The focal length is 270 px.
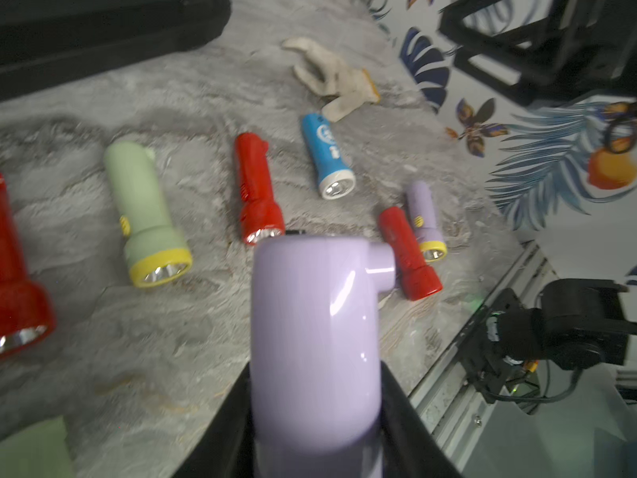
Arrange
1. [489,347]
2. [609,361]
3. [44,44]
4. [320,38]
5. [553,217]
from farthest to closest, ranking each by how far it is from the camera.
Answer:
[553,217]
[320,38]
[489,347]
[609,361]
[44,44]

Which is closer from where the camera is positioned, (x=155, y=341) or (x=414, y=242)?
(x=155, y=341)

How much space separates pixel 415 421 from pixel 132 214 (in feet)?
0.783

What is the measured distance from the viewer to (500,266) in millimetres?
501

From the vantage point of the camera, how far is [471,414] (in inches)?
13.35

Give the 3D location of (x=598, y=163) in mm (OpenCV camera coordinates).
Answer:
(519, -132, 487)

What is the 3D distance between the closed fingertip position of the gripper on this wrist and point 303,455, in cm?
3.2

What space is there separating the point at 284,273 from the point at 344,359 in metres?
0.025

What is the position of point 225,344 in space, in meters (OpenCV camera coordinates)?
(-0.085, 0.089, 0.247)

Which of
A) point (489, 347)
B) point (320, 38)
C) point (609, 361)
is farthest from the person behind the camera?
point (320, 38)

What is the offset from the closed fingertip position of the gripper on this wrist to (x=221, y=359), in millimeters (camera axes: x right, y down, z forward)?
(-86, 53, 144)

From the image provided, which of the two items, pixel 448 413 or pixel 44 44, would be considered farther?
pixel 448 413

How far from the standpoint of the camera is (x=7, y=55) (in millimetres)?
198

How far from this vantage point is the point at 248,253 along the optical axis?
11.26 inches

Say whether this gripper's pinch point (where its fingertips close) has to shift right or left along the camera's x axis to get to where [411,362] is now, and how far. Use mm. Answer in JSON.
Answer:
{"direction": "right", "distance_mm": 114}

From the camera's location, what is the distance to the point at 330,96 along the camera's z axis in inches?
17.26

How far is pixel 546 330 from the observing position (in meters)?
0.326

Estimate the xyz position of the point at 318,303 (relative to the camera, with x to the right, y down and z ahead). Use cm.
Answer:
(0.0, 1.5, 6.8)

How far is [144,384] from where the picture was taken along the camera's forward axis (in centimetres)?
21.2

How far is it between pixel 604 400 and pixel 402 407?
66.8 cm

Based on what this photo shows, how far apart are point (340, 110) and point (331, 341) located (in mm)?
434

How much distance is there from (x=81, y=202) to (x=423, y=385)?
15.63 inches

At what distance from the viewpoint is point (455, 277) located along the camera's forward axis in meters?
0.429

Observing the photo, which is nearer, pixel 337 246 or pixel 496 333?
pixel 337 246

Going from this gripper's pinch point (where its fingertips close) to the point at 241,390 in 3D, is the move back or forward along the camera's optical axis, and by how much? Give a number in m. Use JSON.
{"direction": "back", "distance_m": 0.018}

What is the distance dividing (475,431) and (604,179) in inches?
19.33

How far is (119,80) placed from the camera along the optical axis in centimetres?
28.4
